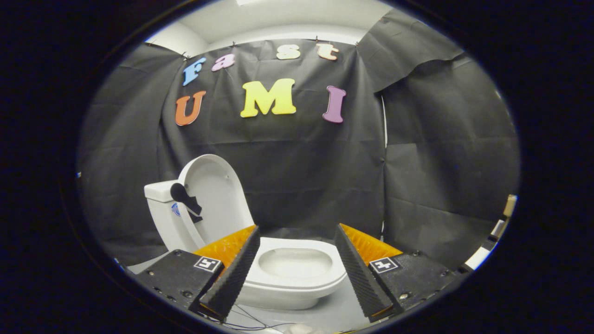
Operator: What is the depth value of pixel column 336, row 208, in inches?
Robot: 43.1 inches
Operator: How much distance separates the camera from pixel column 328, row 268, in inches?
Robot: 16.8 inches
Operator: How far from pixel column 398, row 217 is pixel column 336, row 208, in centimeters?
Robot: 48.9 centimeters
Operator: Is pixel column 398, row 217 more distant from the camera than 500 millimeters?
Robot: yes
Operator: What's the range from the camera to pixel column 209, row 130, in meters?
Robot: 0.940 meters
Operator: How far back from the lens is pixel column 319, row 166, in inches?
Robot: 41.3 inches
